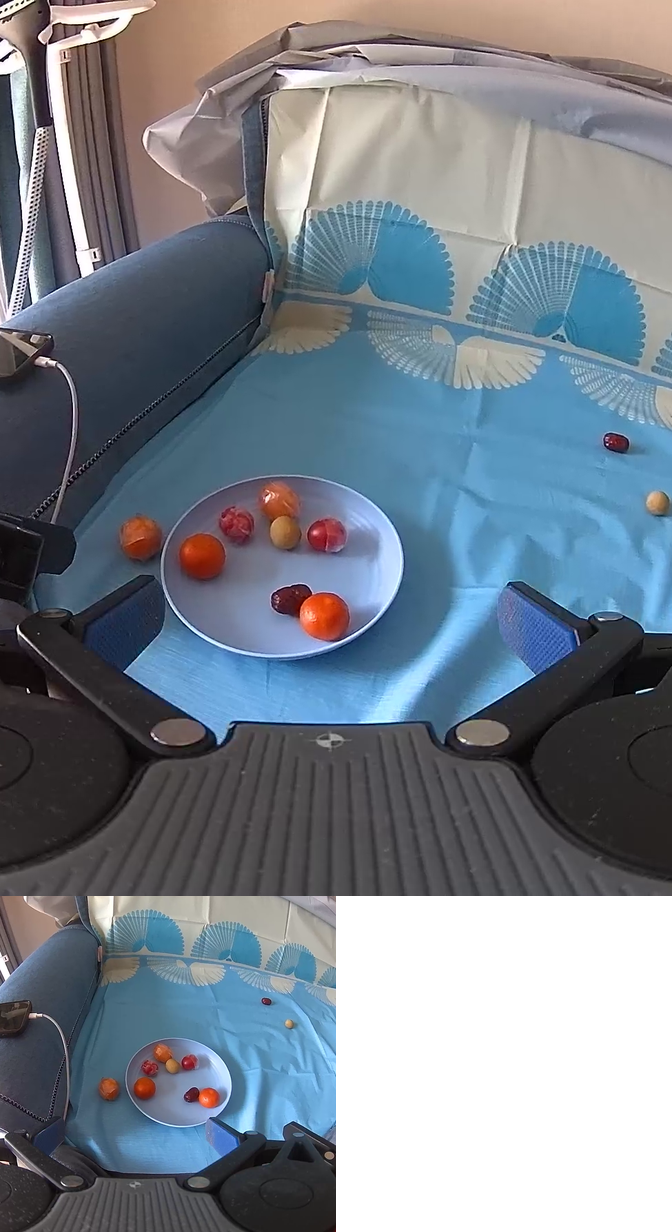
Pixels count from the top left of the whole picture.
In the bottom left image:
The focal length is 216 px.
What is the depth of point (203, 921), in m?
0.567
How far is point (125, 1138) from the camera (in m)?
0.343
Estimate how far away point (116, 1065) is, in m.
0.425
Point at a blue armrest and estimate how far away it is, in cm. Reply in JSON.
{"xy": [33, 1058], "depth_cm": 30.1}
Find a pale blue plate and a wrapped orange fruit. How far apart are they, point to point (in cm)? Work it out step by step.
Pale blue plate: pixel (212, 1061), depth ≈ 41.5 cm
Wrapped orange fruit: pixel (162, 1052), depth ≈ 41.7 cm
Offset across the image ≈ 10.4 cm
Depth offset = 41.7 - 41.5 = 0.2 cm
Total distance = sqrt(offset across the image^2 + depth offset^2) = sqrt(10.4^2 + 0.2^2) = 10.4 cm
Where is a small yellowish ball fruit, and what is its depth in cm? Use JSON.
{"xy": [288, 1024], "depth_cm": 48.2}
